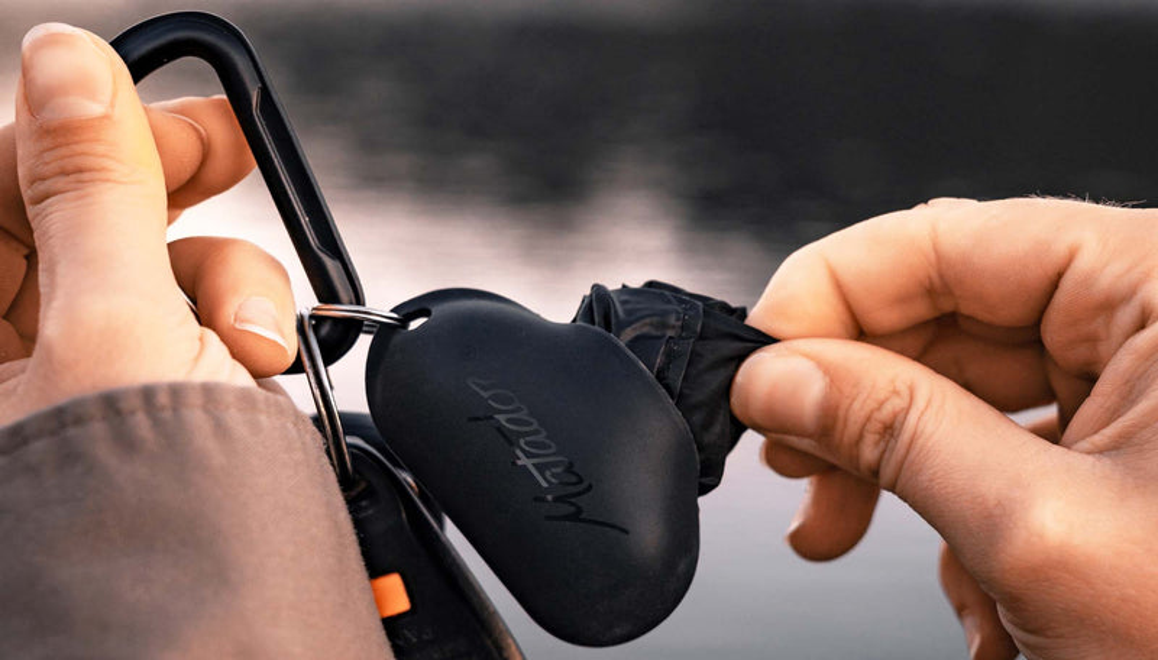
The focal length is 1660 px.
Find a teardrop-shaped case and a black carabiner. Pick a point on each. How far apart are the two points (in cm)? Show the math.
Teardrop-shaped case: at (543, 458), depth ≈ 29.6 cm
Black carabiner: at (265, 151), depth ≈ 30.6 cm
Difference in the image plane ≈ 7.6 cm
Depth difference = 30.6 - 29.6 = 1.0 cm
Straight-line distance = sqrt(difference in the image plane^2 + depth difference^2) = sqrt(7.6^2 + 1.0^2) = 7.7 cm
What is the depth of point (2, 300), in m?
0.344
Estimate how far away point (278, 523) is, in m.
0.259
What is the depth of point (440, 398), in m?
0.301
